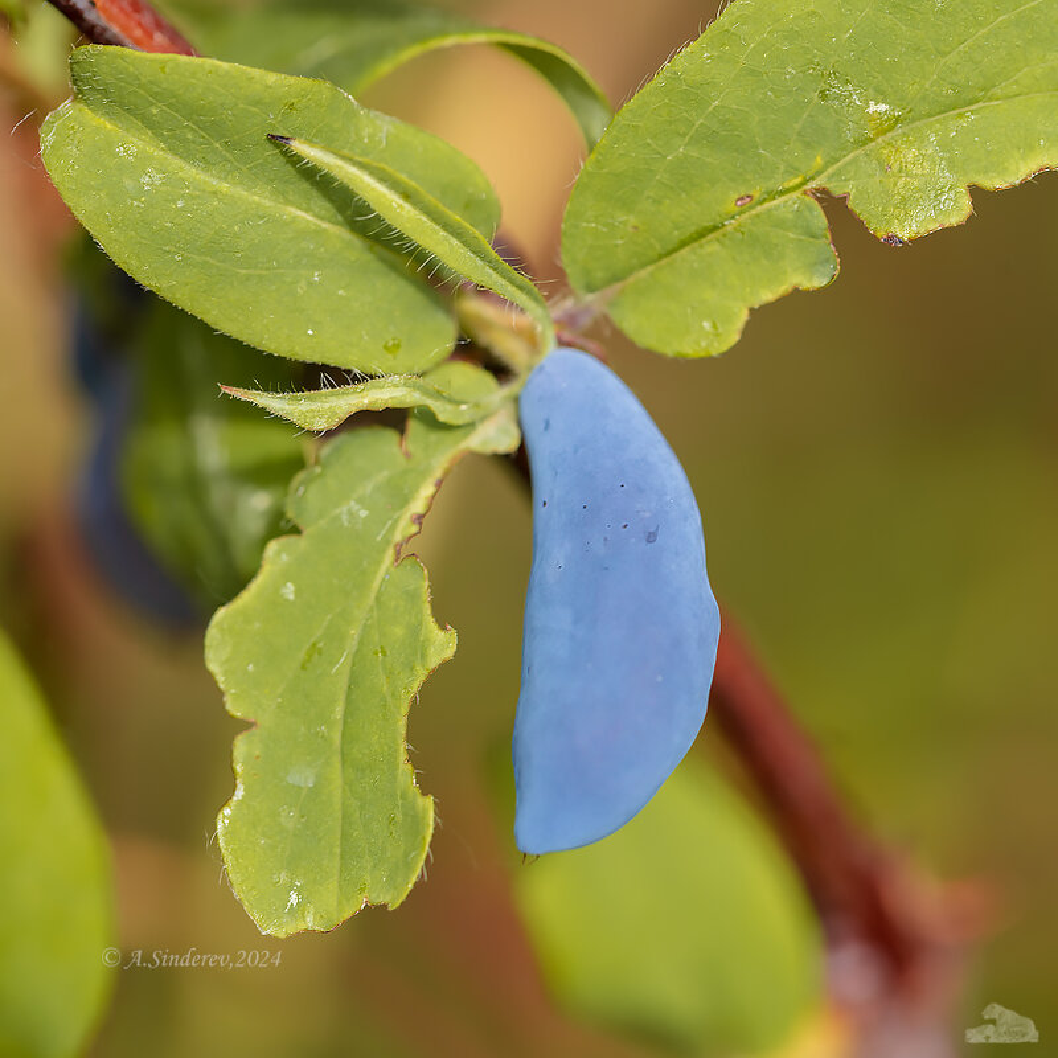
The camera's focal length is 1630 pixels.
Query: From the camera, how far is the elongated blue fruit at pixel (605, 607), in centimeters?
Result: 7.7 cm
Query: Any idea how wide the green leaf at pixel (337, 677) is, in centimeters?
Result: 1.1 cm
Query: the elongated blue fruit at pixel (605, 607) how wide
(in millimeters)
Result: 9 mm
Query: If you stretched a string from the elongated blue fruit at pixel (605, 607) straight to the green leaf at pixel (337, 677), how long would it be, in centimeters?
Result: 1.7 cm
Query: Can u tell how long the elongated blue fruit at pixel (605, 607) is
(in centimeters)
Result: 2.2 cm
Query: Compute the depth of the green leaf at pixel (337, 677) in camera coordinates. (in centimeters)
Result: 8.5 cm
